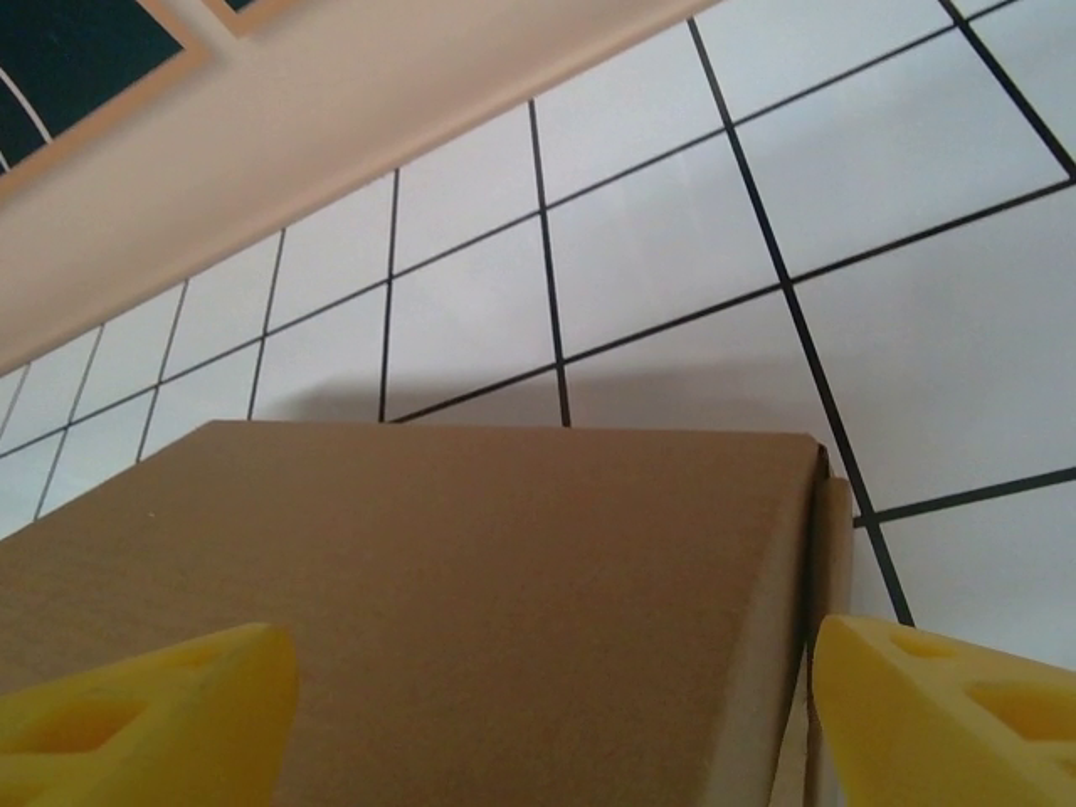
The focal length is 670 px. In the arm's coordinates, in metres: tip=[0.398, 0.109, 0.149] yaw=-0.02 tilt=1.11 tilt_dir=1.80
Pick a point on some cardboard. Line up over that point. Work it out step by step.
Cardboard: at (532, 614)
Spot straight below the gripper: (765, 751)
Gap right in the picture ≈ -0.028 m
Gap up in the picture ≈ 0.022 m
Picture right, in the arm's axes = (cos(yaw), sin(yaw)) = (cos(-0.02), sin(-0.02)) = (1.000, -0.020)
Picture up, in the arm's axes = (-sin(yaw), cos(yaw)) = (0.020, 1.000)
Move = gap right * picture right + gap up * picture up = -0.028 * (1.000, -0.020) + 0.022 * (0.020, 1.000) = (-0.028, 0.023) m
New position = tip + move = (0.398, 0.109) + (-0.028, 0.023) = (0.370, 0.132) m
Length of the move = sqrt((-0.028)^2 + 0.023^2) = 0.036 m
Lined up before moving (within 0.02 m)? 0.036 >= 0.02, so no
